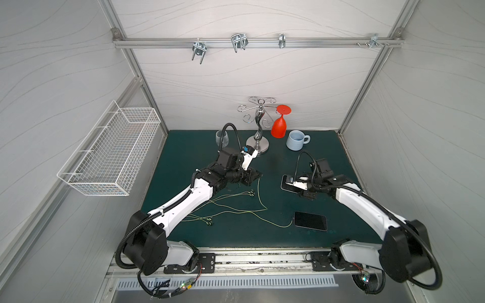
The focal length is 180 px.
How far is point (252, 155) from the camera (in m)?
0.716
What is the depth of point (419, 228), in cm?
42.5
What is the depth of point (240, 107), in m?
0.968
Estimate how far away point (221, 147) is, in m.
0.622
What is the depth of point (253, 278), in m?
0.725
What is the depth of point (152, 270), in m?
0.430
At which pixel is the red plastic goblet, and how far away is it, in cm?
(278, 130), 99.8 cm
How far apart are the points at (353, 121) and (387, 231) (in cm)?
88.7
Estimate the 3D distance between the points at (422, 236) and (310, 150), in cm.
75.1
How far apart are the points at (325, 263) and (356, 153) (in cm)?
67.9
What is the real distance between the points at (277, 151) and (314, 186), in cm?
44.8
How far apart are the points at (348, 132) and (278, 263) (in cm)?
91.9
